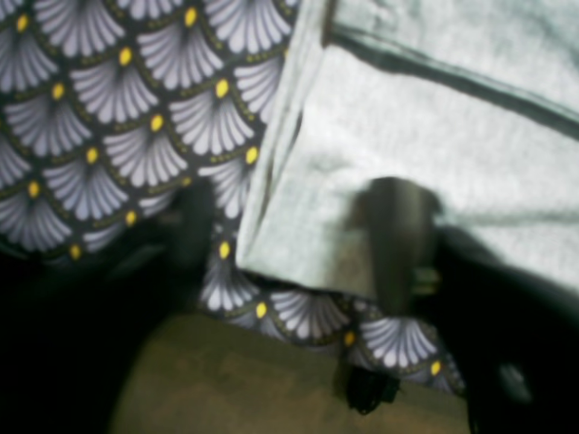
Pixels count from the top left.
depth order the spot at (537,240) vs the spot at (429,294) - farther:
The spot at (537,240)
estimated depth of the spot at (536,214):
12.7 centimeters
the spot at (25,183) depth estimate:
13.0 centimeters
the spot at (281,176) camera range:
11.9 centimeters
